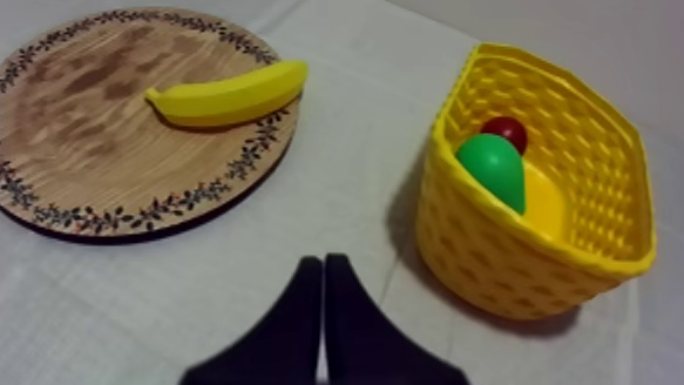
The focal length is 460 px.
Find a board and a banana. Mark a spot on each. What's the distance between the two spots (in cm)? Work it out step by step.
Board: at (75, 143), depth ≈ 31.9 cm
Banana: at (234, 95), depth ≈ 34.3 cm
Offset in the image plane ≈ 13.4 cm
Depth offset = 34.3 - 31.9 = 2.4 cm
Total distance = sqrt(offset in the image plane^2 + depth offset^2) = sqrt(13.4^2 + 2.4^2) = 13.6 cm
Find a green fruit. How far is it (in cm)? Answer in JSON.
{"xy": [493, 169], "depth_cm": 33.8}
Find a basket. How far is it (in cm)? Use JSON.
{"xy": [591, 237], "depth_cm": 33.5}
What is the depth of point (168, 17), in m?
0.451
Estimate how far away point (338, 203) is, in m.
0.345
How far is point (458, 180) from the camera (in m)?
0.248
